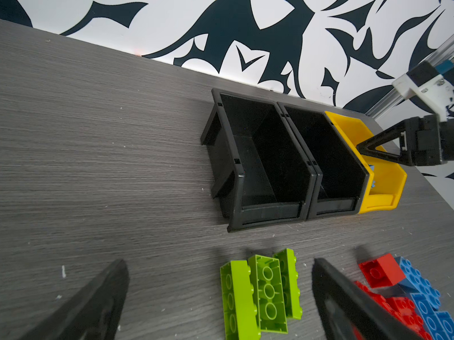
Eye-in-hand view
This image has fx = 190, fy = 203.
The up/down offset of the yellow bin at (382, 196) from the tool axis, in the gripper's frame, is 11.8 cm down.
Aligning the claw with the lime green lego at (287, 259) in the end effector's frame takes 8.2 cm right and 10.3 cm down.
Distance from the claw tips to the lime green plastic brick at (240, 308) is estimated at 10.9 cm.
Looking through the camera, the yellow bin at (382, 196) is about 34.5 cm away.
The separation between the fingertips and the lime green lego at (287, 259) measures 15.8 cm.
